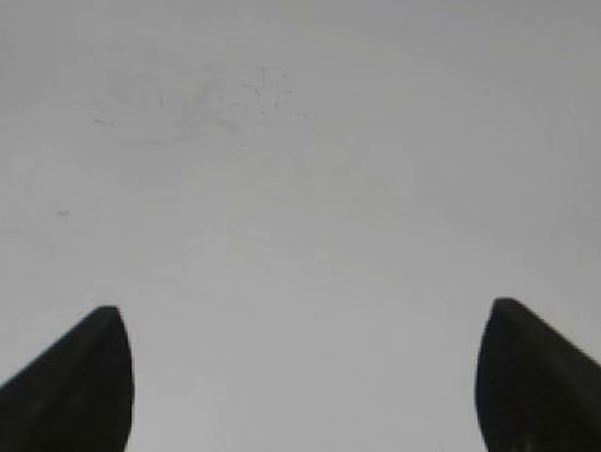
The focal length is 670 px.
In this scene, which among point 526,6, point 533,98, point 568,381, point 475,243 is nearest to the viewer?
point 568,381

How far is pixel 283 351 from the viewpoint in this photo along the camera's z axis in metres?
0.355

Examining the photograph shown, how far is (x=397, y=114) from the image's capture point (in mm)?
463

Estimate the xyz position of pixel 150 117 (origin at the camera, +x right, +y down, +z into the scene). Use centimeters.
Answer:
(-10.0, -7.2, 45.0)

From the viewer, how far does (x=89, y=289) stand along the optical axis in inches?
14.62

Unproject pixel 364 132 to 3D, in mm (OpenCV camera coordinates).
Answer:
(43, -63, 451)

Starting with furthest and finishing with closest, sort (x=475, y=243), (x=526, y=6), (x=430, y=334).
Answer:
(x=526, y=6) → (x=475, y=243) → (x=430, y=334)

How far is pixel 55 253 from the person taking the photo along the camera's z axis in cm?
38.4

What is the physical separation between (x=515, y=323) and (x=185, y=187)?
32.7 cm

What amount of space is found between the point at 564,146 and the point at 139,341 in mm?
302

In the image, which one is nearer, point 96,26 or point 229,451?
point 229,451

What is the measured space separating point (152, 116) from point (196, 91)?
3.7 cm

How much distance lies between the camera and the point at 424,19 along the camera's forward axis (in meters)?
0.528

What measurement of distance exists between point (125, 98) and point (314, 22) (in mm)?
159

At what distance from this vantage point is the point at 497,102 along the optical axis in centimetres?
47.4

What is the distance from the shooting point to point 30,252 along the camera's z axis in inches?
15.11

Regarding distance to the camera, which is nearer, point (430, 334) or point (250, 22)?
point (430, 334)

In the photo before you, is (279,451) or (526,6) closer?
(279,451)

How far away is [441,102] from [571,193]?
0.357 ft

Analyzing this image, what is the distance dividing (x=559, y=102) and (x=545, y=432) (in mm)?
427

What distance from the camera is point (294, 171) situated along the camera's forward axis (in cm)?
42.8

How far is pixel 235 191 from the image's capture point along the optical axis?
0.416m

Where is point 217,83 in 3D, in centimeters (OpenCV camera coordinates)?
(-5.8, -10.0, 47.3)
